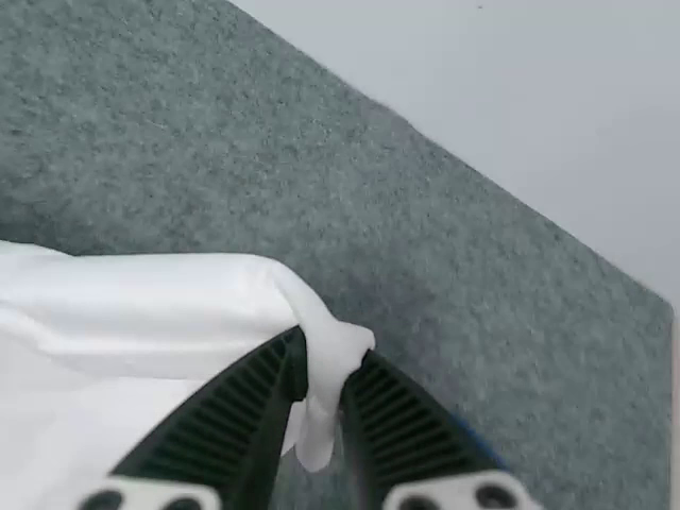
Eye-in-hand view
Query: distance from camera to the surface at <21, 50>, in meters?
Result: Approximately 0.32 m.
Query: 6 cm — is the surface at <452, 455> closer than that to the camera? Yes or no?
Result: no
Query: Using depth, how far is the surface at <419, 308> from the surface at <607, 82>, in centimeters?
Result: I'd say 22 cm.
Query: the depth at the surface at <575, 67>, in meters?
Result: Maybe 0.36 m.
